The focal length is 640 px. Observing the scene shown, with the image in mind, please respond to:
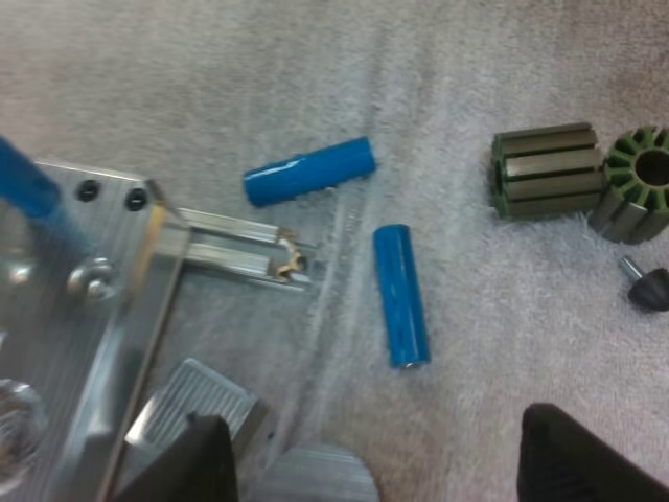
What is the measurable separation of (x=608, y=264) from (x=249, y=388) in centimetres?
17.5

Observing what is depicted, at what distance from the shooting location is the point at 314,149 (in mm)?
330

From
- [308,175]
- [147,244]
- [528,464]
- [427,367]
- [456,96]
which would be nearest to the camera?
[528,464]

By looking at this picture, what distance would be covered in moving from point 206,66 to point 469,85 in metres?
0.144

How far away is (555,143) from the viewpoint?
27.8 centimetres

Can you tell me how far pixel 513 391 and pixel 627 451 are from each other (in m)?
0.051

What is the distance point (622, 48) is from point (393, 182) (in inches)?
5.43

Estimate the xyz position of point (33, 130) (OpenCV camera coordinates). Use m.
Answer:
(-0.171, -0.072, 0.350)

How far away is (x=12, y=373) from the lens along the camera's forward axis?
24.7 cm

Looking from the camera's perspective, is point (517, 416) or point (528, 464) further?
point (517, 416)

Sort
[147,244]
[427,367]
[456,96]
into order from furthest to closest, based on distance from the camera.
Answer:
[456,96] > [427,367] > [147,244]

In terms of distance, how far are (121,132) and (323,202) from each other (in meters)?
0.119

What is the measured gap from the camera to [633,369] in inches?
11.00

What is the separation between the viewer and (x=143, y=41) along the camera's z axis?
36.3 centimetres

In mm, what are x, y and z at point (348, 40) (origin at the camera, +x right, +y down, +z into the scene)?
(1, -121, 349)

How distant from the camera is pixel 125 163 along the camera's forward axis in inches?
13.31

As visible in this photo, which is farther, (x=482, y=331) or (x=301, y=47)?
(x=301, y=47)

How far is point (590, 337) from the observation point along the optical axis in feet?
0.937

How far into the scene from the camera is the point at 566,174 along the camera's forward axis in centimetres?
27.6

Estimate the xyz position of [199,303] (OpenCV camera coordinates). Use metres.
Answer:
(-0.072, 0.020, 0.309)

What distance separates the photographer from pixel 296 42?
35.2 cm

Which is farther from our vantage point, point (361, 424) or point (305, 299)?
point (305, 299)

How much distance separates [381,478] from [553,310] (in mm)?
108
